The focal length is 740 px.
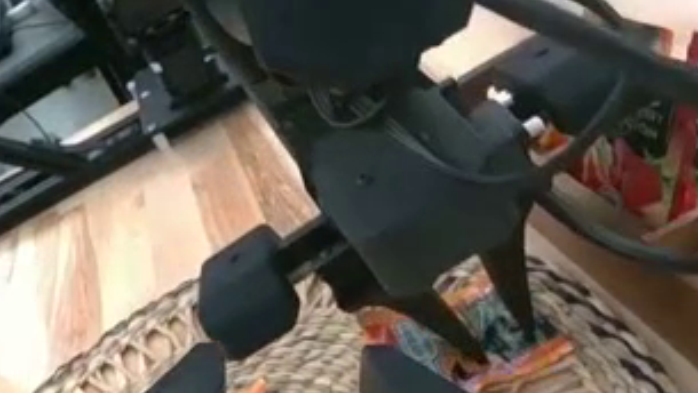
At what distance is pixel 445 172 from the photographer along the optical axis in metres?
0.22

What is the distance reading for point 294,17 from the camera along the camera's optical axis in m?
0.18

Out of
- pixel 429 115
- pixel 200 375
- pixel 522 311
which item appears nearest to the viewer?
pixel 200 375

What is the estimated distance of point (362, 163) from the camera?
233mm

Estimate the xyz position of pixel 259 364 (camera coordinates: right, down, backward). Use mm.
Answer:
(-46, 86, -376)

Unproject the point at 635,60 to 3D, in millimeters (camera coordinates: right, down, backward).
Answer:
(61, -29, -176)

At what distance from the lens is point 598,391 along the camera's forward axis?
0.957ft

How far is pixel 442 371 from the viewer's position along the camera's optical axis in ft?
1.07

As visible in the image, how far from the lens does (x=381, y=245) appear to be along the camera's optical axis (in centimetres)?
23.3

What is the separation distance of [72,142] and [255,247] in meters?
0.53

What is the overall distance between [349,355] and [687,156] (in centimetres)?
16.4

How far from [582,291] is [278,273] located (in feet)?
0.45

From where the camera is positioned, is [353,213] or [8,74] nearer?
[353,213]

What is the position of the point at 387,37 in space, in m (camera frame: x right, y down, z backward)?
(0.009, -0.039, -0.190)

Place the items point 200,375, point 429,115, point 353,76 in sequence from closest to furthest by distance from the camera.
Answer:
point 200,375 < point 353,76 < point 429,115

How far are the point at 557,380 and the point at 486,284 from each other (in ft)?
0.23

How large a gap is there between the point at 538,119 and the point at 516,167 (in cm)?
5.2

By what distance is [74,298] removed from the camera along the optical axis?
1.680 ft

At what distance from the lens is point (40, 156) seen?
684 mm

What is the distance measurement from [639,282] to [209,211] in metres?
0.32

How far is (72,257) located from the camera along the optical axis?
572 millimetres

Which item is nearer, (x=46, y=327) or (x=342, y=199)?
(x=342, y=199)

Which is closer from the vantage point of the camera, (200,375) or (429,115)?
(200,375)
